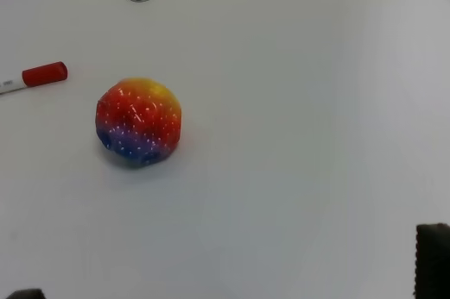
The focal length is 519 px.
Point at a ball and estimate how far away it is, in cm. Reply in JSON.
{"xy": [139, 120], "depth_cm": 38.7}
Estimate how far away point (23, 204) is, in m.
0.422
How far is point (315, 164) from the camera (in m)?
0.408
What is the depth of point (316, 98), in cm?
45.1
